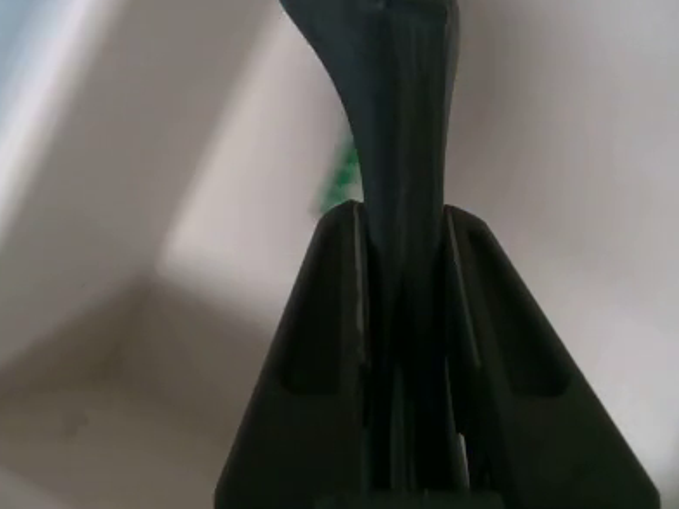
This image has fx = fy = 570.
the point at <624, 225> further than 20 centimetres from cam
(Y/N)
Y.
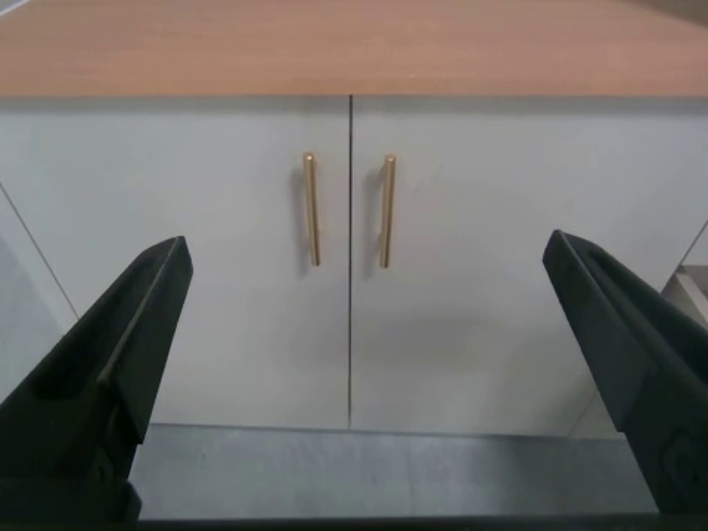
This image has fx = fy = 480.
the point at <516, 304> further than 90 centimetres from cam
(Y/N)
N.
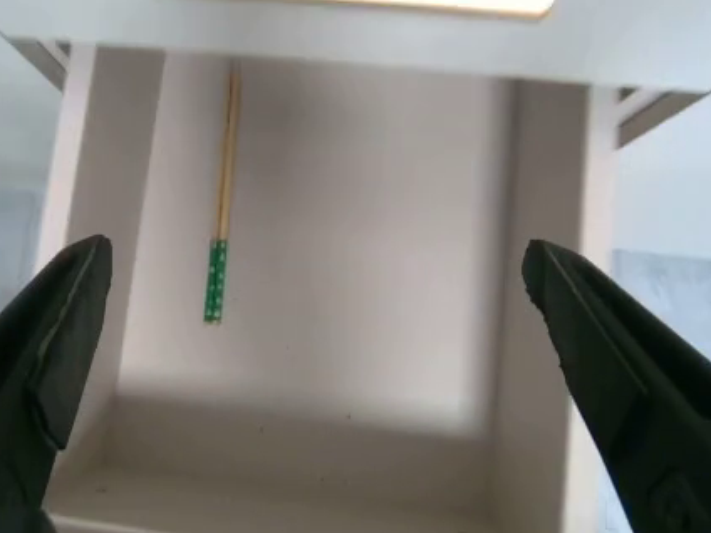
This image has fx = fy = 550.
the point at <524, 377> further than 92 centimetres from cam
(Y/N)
N.
